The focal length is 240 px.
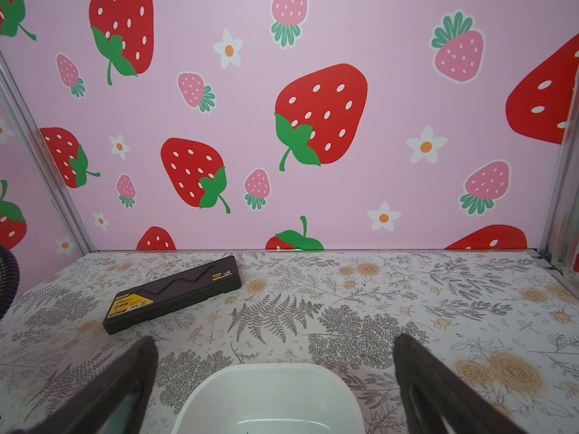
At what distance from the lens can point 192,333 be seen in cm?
39.5

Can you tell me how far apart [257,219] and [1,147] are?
718mm

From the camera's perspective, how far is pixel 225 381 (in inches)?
9.92

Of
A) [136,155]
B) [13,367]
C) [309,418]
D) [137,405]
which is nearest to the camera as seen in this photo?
[137,405]

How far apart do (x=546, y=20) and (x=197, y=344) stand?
0.677 m

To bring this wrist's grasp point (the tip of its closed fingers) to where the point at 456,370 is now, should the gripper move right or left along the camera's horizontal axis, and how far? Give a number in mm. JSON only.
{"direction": "right", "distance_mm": 196}

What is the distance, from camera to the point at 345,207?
1.765 ft

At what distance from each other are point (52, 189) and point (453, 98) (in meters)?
1.047

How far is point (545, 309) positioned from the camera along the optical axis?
0.347 metres

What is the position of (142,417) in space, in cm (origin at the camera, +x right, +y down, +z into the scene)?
(-5.2, 6.6, 8.4)

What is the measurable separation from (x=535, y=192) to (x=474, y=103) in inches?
7.23

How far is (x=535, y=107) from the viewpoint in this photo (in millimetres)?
402

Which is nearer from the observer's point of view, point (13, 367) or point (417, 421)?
point (417, 421)

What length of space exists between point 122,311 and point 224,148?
36.9 cm

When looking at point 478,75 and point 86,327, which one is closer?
point 478,75

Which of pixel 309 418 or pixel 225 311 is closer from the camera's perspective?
pixel 309 418

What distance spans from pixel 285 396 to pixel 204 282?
0.276 meters

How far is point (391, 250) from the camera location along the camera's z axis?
1.699ft

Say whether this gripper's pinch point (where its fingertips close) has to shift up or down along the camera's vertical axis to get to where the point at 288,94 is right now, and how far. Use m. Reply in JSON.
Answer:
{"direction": "up", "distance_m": 0.276}

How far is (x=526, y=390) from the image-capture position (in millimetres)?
267

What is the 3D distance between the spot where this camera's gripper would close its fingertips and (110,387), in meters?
0.053

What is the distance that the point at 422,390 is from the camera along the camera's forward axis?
0.081m

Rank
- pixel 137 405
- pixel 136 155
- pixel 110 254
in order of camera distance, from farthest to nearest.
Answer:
pixel 110 254, pixel 136 155, pixel 137 405

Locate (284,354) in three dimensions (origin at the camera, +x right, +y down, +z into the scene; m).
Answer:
(-0.009, 0.177, 0.339)

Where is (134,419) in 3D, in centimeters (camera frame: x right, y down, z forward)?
(-5.2, 6.3, 7.9)

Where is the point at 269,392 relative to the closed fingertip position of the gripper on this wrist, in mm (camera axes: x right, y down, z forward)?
(-15, 122, 161)

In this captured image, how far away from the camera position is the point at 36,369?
0.375 metres
